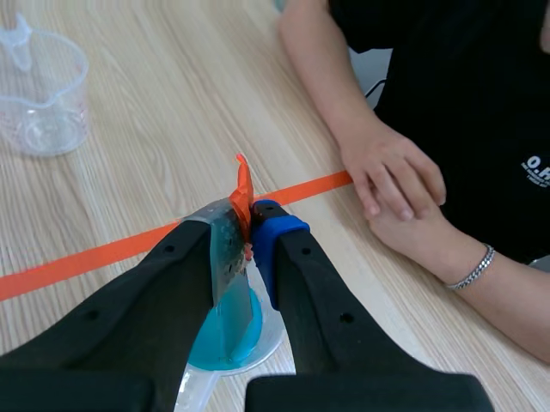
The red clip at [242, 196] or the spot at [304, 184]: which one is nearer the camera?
The closer one is the red clip at [242, 196].
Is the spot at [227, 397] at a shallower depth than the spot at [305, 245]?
no
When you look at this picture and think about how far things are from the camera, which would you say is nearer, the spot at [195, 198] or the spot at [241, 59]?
Should be the spot at [195, 198].
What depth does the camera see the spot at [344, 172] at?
43.6 centimetres.
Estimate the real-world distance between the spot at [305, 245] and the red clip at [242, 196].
I'd say 3.8 centimetres.
